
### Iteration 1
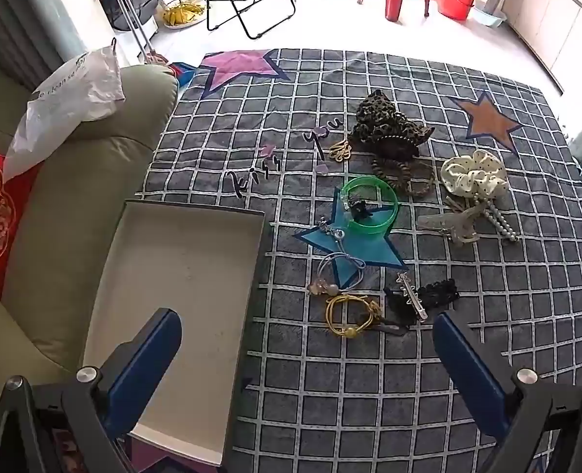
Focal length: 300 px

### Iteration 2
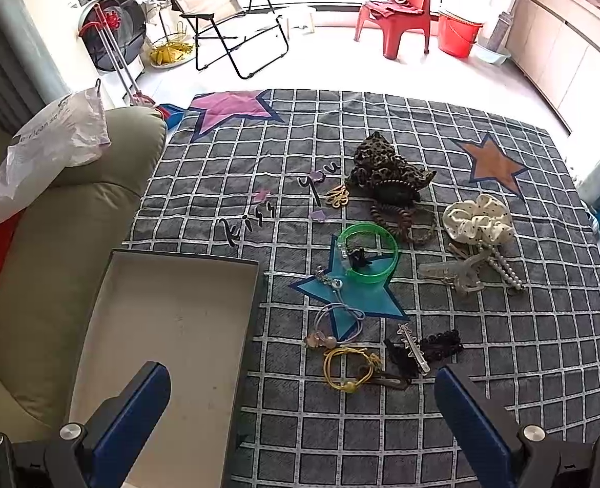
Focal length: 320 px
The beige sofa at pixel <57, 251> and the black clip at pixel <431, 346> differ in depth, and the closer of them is the black clip.
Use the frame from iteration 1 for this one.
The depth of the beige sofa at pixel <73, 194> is 0.55 m.
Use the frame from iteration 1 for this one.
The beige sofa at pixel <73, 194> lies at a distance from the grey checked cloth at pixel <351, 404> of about 0.68 m.
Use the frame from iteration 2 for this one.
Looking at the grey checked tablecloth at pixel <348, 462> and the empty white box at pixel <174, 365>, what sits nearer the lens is the grey checked tablecloth.
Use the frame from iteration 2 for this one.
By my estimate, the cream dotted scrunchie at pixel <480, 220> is 0.35 m from the camera.
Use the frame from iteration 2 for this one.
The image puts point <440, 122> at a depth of 0.52 m.
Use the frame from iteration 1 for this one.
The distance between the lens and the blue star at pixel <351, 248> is 0.36 m.
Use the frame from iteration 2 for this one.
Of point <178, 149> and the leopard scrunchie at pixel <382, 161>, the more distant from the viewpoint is point <178, 149>.
